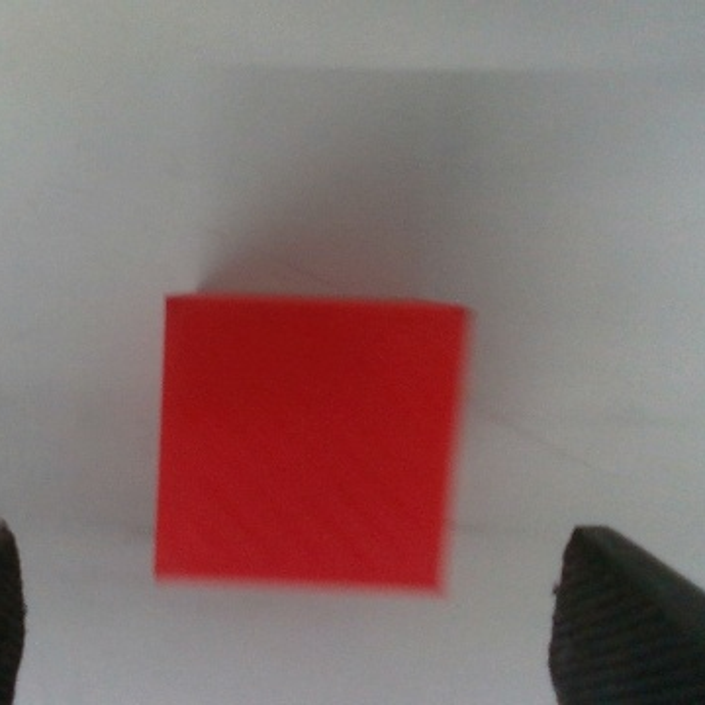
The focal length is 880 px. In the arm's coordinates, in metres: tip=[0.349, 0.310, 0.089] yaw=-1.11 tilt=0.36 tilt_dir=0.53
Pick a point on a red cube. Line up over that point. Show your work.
Red cube: at (310, 404)
Where the gripper would land: (277, 555)
Offset right in the picture ~ 0.004 m
Offset up in the picture ~ 0.025 m
Picture right, in the arm's axes = (cos(yaw), sin(yaw)) = (cos(-1.11), sin(-1.11)) = (0.445, -0.896)
Picture up, in the arm's axes = (-sin(yaw), cos(yaw)) = (0.896, 0.445)
Move = offset right * picture right + offset up * picture up = 0.004 * (0.445, -0.896) + 0.025 * (0.896, 0.445) = (0.024, 0.008) m
Target = tip + move = (0.349, 0.310) + (0.024, 0.008) = (0.373, 0.318) m
Length of the move = sqrt(0.024**2 + 0.008**2) = 0.025 m
Lined up before moving (within 0.02 m)? 0.025 >= 0.02, so no
